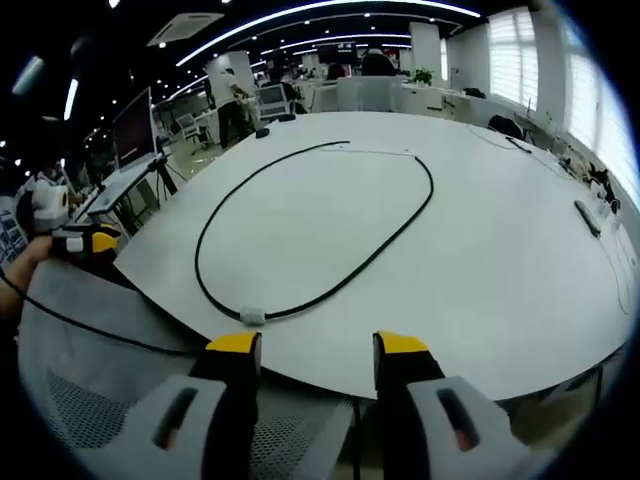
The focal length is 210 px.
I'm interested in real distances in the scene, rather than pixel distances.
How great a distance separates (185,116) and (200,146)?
2.991ft

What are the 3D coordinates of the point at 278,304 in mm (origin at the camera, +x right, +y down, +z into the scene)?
(-54, 80, 263)

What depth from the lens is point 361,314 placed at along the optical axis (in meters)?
0.24

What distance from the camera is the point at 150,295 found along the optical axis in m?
0.29

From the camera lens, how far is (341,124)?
2.609 ft

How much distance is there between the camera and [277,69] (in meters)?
2.34

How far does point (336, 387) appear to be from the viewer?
0.18m

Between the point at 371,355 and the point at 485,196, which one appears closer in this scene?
the point at 371,355

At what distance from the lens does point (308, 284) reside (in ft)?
0.91

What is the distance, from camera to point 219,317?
0.840ft

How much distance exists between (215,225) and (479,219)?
0.53 m

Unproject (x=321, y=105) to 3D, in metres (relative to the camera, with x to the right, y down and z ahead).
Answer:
(0.011, -0.923, 1.208)

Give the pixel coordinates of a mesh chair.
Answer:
[91, 410]

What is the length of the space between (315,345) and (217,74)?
13.458 feet

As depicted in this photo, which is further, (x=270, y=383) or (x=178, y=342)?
(x=178, y=342)

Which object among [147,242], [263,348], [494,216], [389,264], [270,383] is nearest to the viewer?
[270,383]

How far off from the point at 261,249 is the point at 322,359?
0.663ft

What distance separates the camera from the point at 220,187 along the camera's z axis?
1.754ft
